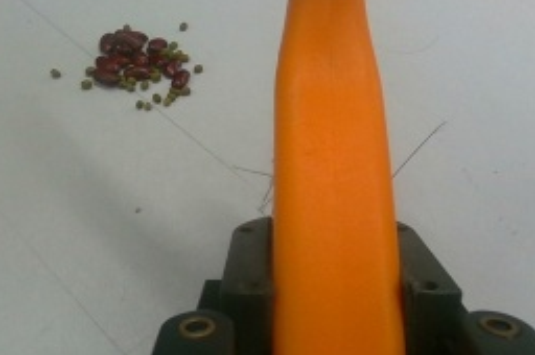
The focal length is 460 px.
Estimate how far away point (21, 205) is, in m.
0.204
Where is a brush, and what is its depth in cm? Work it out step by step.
Pixel: (331, 188)
Edges: (275, 232), (396, 228)
Span in pixels = sqrt((396 - 275)^2 + (232 - 228)^2) = 121 px
Actual span ≈ 2.3 cm
Distance from the camera = focal length * actual span / span in pixels = 460 * 2.3 / 121 = 8.7 cm
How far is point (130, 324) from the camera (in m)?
0.179
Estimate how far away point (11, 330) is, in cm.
17.5
